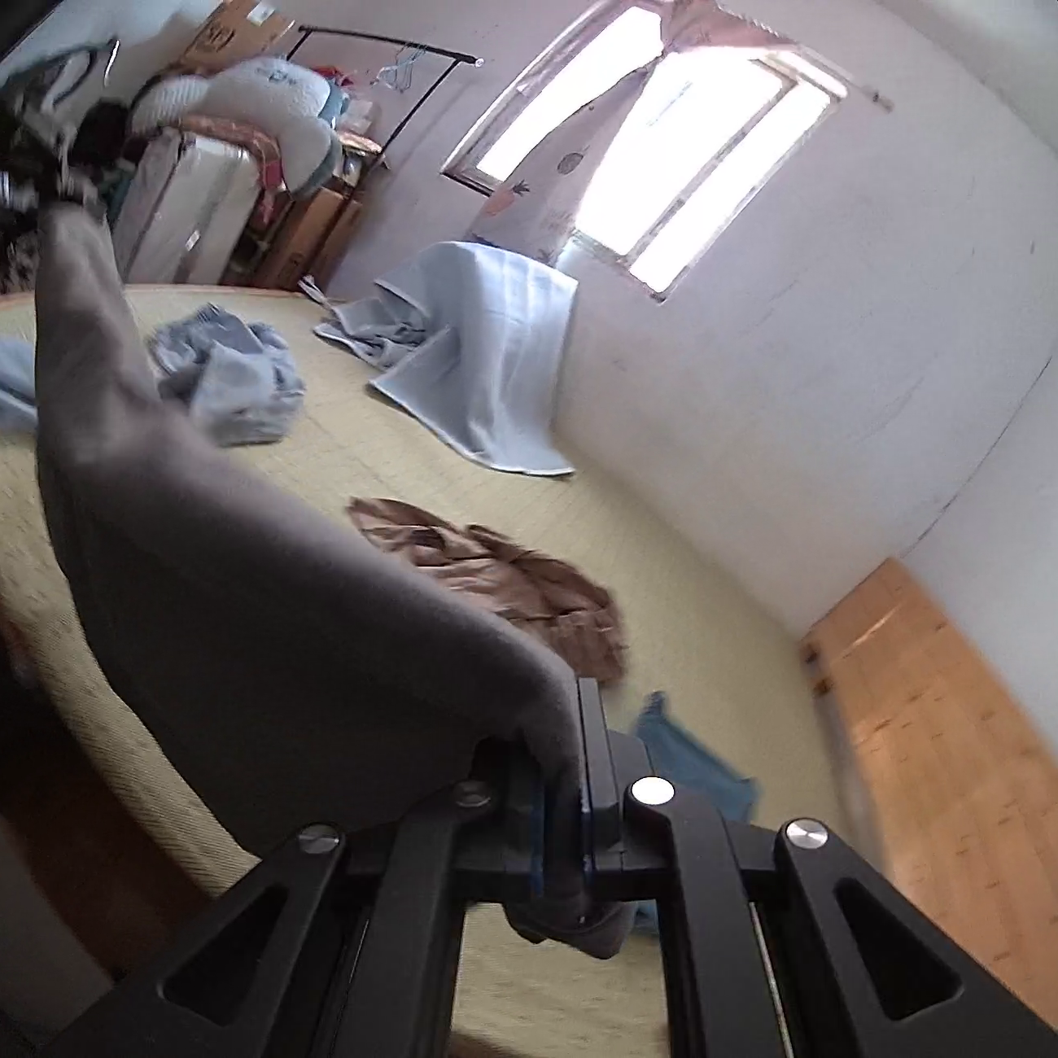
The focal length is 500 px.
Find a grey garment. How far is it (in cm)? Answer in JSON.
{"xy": [235, 376], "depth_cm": 56.7}
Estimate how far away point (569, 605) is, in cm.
73.1
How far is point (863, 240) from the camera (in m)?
1.13
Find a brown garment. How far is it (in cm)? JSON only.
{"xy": [538, 592], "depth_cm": 74.8}
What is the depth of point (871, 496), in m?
1.41
